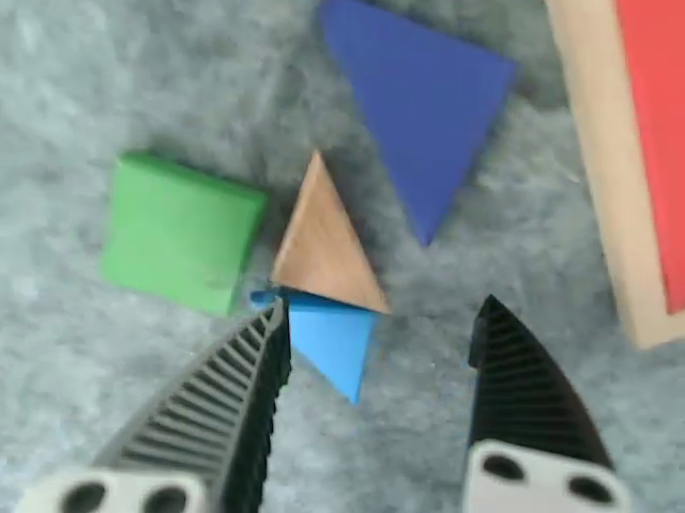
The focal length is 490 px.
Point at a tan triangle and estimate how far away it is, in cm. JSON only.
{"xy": [325, 241], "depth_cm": 11.1}
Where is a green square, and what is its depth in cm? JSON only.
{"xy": [176, 233], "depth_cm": 10.9}
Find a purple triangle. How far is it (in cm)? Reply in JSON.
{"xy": [423, 96], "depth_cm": 9.5}
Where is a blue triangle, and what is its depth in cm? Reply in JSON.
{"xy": [326, 333], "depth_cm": 12.2}
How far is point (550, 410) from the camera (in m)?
0.086
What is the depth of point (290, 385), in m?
0.143
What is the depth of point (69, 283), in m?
0.126
